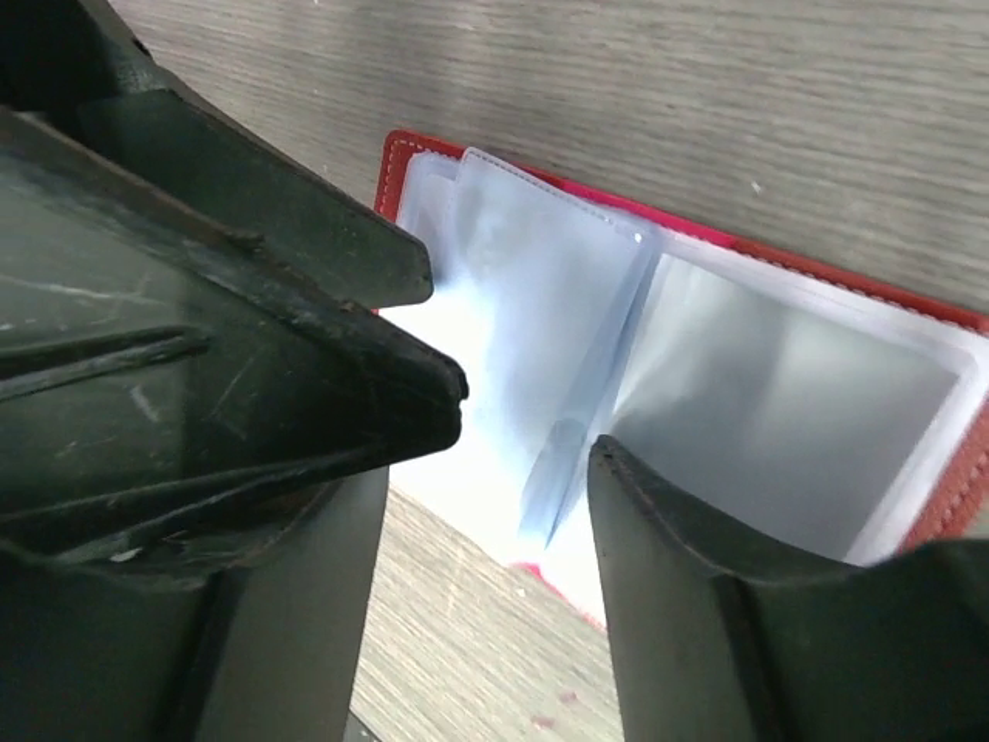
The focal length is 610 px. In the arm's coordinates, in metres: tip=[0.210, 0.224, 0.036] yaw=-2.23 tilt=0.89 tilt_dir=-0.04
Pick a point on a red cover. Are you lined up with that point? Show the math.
Red cover: at (955, 501)
Where the gripper would land if lowered vertically: (516, 431)
Gap right in the picture ≈ 0.094 m
Gap up in the picture ≈ 0.001 m
Picture right, in the arm's axes = (cos(yaw), sin(yaw)) = (cos(-2.23), sin(-2.23)) = (-0.612, -0.790)
Picture up, in the arm's axes = (-sin(yaw), cos(yaw)) = (0.790, -0.612)
Move = gap right * picture right + gap up * picture up = 0.094 * (-0.612, -0.790) + 0.001 * (0.790, -0.612) = (-0.057, -0.075) m
Target = tip + move = (0.210, 0.224) + (-0.057, -0.075) = (0.153, 0.149) m
Length of the move = sqrt((-0.057)^2 + (-0.075)^2) = 0.094 m
Lined up (within 0.02 m)? 0.094 >= 0.02, so no
